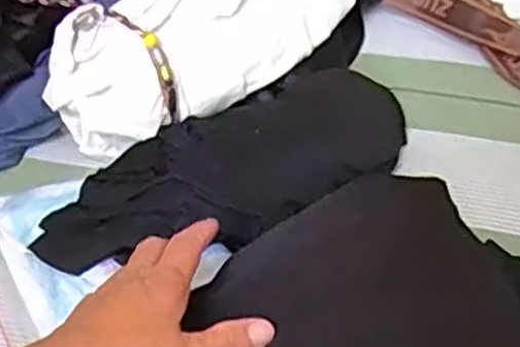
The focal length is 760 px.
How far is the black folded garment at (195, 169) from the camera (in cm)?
57.3
